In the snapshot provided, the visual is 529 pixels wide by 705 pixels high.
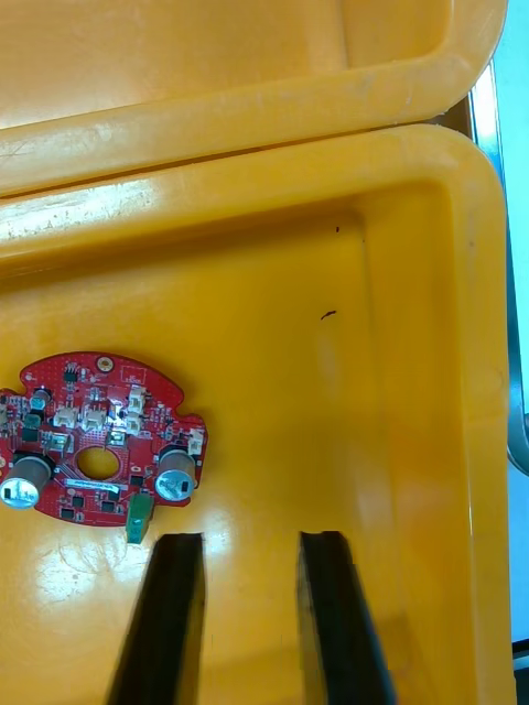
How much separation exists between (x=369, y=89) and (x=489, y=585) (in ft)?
0.58

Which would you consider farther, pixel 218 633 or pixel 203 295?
pixel 218 633

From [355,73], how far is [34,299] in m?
0.14

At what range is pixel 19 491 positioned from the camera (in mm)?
178

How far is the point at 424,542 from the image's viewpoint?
0.20 metres

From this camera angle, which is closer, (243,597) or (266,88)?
(266,88)

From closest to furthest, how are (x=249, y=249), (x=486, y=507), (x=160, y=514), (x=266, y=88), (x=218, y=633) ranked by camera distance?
(x=266, y=88), (x=486, y=507), (x=249, y=249), (x=160, y=514), (x=218, y=633)

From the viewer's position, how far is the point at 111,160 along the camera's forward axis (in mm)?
110

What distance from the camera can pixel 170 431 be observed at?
0.620ft

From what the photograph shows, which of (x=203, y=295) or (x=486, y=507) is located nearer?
(x=486, y=507)

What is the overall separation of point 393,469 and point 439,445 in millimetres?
55

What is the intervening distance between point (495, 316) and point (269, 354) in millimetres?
93

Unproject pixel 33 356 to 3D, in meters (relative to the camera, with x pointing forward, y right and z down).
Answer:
(0.183, -0.094, 0.006)

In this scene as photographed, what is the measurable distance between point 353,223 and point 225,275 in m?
0.06

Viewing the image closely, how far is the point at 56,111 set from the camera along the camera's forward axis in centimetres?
16.3

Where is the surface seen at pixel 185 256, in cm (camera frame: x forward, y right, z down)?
(18.1, -2.8, -3.6)

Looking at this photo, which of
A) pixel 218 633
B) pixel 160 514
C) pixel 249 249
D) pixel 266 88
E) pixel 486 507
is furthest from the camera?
pixel 218 633

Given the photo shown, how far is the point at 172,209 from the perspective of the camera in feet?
0.38

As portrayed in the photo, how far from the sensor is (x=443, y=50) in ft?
0.37

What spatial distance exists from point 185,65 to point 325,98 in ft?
0.27

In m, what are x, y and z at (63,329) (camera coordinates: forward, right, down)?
(0.182, -0.080, -0.005)

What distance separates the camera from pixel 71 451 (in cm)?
18.8

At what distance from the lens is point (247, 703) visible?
0.806 feet
